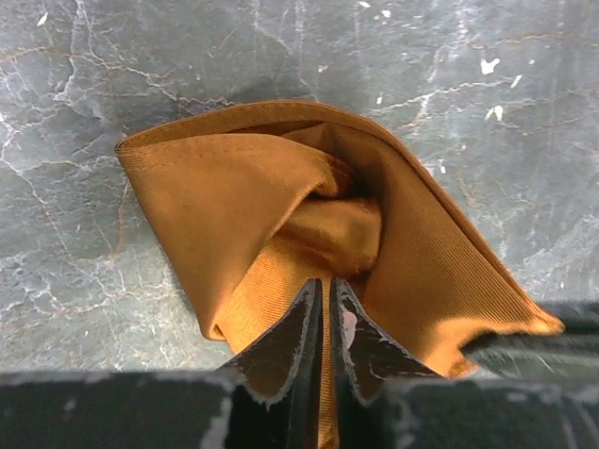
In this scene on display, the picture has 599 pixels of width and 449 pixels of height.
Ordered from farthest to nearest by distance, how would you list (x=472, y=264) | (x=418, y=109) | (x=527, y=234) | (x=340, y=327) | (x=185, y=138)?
(x=527, y=234) > (x=418, y=109) > (x=185, y=138) > (x=472, y=264) > (x=340, y=327)

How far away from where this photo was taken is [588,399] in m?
0.03

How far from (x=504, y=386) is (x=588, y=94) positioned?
28.2cm

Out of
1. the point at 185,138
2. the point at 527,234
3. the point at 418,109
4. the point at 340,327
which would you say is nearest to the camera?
the point at 340,327

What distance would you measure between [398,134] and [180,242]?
0.342 ft

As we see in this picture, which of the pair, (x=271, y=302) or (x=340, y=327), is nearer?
(x=340, y=327)

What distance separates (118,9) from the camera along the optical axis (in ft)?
0.44

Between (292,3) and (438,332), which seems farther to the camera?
(292,3)

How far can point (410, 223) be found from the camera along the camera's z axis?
133 mm

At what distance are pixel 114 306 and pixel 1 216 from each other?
4.6 cm

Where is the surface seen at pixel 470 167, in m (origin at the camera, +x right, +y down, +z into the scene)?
(0.087, -0.029, 0.227)

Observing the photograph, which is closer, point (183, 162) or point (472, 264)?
point (472, 264)

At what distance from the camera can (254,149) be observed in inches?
5.70

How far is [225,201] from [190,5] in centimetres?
6.1

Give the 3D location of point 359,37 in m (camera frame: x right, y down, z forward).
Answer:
(0.023, -0.071, 0.174)

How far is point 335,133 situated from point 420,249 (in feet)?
0.16

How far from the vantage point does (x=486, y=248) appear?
12.1 centimetres

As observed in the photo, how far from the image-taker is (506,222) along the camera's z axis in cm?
25.7

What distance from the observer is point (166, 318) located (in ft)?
0.58

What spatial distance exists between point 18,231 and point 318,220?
91mm

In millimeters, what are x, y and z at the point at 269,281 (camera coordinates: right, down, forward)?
(-10, 20, 159)

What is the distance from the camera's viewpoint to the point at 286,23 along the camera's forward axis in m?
0.16

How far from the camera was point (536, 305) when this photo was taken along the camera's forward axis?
0.12 metres
